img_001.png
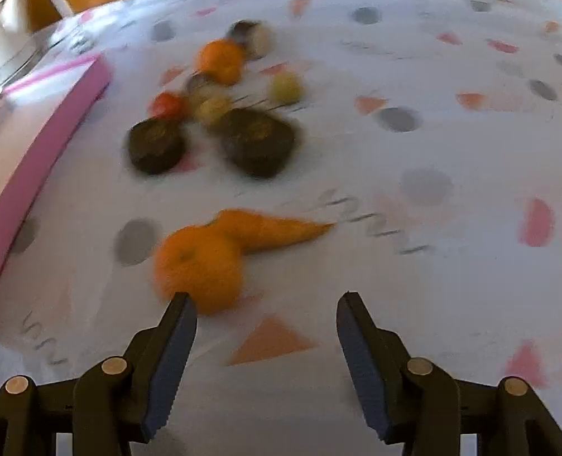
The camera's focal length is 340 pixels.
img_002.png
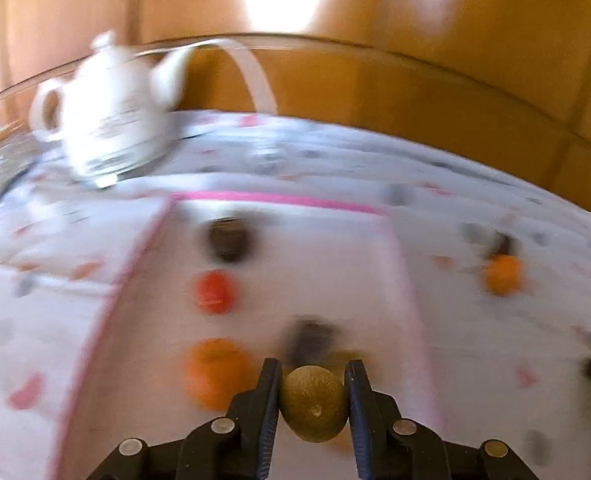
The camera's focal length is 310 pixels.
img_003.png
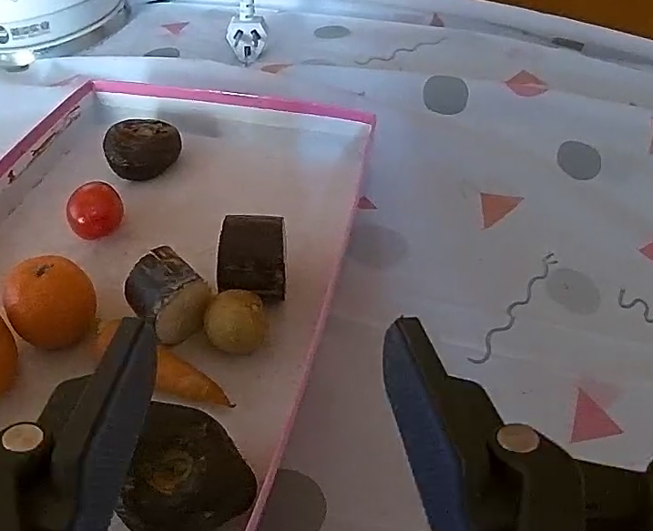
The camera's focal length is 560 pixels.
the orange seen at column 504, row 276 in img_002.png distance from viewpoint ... 23.2 centimetres
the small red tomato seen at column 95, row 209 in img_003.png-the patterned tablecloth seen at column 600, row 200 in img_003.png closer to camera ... the small red tomato
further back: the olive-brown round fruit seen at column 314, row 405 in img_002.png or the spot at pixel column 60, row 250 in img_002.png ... the spot at pixel column 60, row 250 in img_002.png
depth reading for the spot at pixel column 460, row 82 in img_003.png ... 35.3 centimetres
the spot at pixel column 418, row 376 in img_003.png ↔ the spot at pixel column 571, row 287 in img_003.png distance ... 19.8 centimetres
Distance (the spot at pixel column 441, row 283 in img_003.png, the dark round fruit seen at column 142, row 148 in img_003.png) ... 16.9 centimetres
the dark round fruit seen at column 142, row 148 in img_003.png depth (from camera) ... 28.4 centimetres
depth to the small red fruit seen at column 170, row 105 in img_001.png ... 22.9 centimetres
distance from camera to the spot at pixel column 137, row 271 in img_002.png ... 19.7 centimetres
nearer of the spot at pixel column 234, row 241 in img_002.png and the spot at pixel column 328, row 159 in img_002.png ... the spot at pixel column 234, row 241 in img_002.png
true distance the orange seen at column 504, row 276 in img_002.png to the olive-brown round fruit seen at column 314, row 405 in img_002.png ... 23.6 centimetres
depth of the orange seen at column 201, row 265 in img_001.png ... 13.3 centimetres
